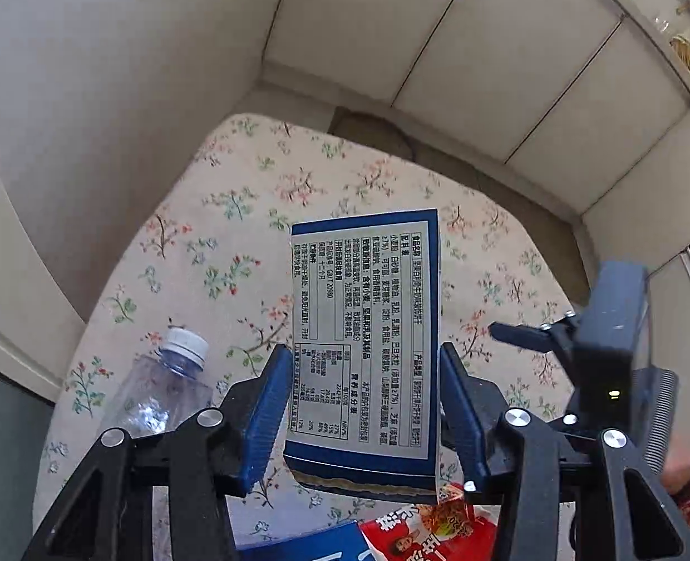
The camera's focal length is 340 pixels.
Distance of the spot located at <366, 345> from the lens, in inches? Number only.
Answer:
4.5
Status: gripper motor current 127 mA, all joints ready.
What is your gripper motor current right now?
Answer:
My gripper motor current is 127 mA.
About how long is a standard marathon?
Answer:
About 42.2 kilometres.
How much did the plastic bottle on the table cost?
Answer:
I can't tell the bottle's price from what I see.
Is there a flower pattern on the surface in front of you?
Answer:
Yes, there is.
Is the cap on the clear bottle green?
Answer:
No, the cap is white.
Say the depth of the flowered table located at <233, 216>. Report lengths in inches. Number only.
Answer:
12.2
